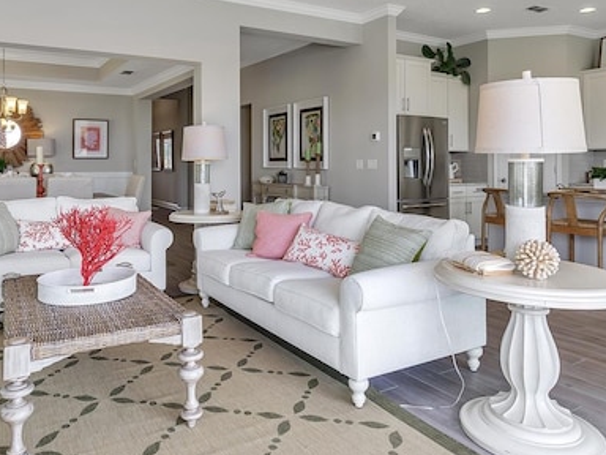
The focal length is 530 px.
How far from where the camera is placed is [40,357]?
1906 mm

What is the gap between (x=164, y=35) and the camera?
4788 millimetres

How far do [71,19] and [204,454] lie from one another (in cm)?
386

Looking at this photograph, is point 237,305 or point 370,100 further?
point 370,100

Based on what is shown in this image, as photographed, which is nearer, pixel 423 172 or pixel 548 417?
pixel 548 417

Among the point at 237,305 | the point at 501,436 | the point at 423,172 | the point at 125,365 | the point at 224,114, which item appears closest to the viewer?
the point at 501,436

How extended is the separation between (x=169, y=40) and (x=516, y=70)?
14.5 feet

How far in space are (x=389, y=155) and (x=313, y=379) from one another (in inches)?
136

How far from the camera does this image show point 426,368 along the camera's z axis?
9.74ft

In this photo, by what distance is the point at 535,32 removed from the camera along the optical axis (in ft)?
22.0

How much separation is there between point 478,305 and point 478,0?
3.83 m

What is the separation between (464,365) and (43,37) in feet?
13.3

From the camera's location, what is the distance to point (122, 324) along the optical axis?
83.9 inches

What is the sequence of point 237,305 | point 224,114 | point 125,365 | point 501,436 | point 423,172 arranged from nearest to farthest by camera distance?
1. point 501,436
2. point 125,365
3. point 237,305
4. point 224,114
5. point 423,172

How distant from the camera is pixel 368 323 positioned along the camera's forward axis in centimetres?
246

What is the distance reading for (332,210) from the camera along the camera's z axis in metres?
3.76

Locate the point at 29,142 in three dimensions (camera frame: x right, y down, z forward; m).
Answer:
(-4.57, -1.41, 8.46)

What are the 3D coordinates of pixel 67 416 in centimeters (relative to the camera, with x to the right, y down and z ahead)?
(-106, 85, 232)

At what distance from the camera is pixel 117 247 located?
2682mm

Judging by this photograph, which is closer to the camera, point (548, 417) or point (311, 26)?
point (548, 417)

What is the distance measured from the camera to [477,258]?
7.38ft

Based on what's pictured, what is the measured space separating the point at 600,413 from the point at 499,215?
296 cm

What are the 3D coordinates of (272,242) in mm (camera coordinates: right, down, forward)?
(-223, 104, 3702)
